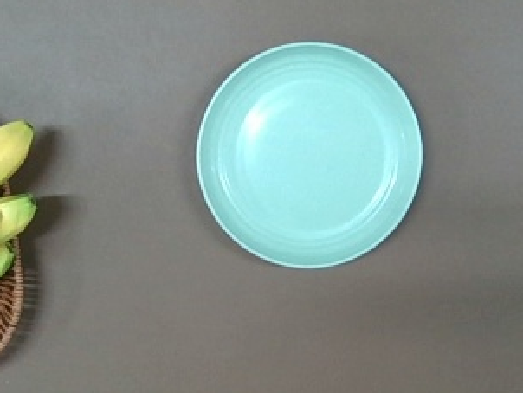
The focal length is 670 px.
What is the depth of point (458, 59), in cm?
60.1
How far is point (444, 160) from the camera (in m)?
0.616
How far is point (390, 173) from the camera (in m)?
0.607
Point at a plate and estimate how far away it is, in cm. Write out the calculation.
Position in the image: (307, 134)
Edges: (309, 42), (309, 267)
Size in pixels = 267 - 42 = 225 px
Real size ≈ 19.9 cm
Depth = focal length · real size / size in pixels = 670 · 19.9 / 225 = 59.3 cm
